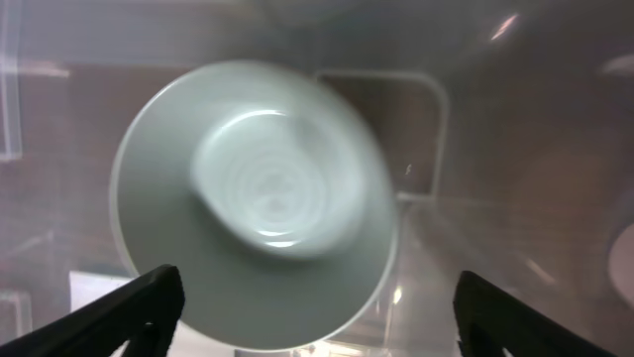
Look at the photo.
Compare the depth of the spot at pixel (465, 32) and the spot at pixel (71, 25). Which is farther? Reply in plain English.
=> The spot at pixel (71, 25) sits farther back.
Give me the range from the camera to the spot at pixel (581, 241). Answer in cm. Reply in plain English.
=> 18.0 centimetres or so.
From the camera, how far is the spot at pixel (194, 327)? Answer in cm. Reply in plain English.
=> Its depth is about 14.1 centimetres.
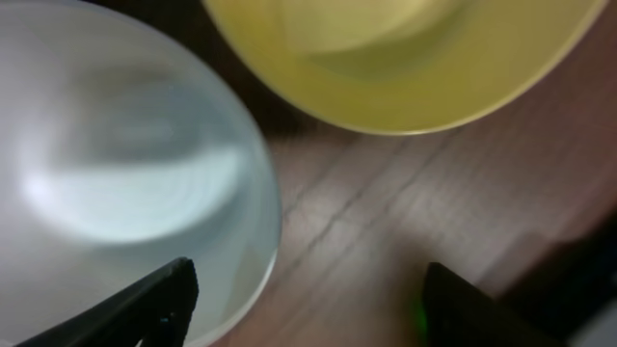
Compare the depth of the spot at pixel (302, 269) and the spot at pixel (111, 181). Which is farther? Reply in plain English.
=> The spot at pixel (302, 269) sits farther back.
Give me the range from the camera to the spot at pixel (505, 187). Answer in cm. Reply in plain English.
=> 15.9 centimetres or so.
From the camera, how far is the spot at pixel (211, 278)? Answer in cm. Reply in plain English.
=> Its depth is about 14.6 centimetres.
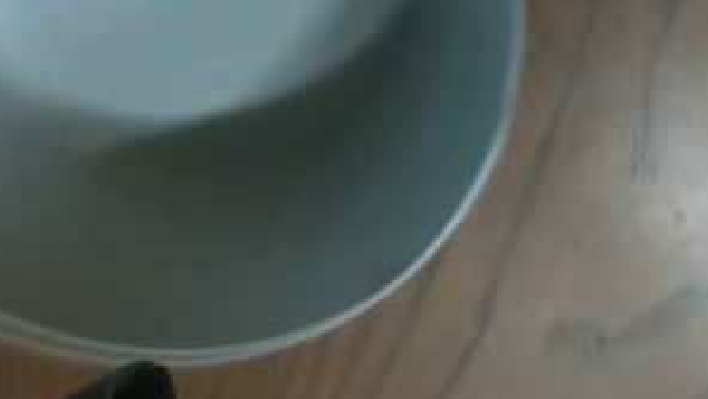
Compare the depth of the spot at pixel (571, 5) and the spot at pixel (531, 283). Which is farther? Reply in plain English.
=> The spot at pixel (531, 283) sits farther back.
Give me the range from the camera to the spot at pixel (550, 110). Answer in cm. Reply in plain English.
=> 16.6 centimetres or so.
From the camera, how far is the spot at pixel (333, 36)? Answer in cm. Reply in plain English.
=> Its depth is about 16.4 centimetres.
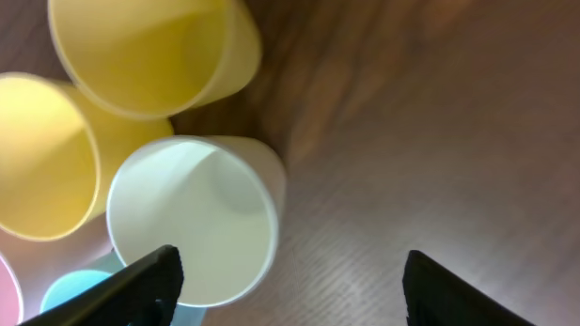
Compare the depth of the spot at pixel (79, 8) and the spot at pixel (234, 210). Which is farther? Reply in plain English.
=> The spot at pixel (234, 210) sits farther back.
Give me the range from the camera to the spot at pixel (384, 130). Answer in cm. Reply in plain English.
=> 18.6 centimetres or so.
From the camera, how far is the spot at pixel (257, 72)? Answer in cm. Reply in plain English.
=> Its depth is about 19.2 centimetres.
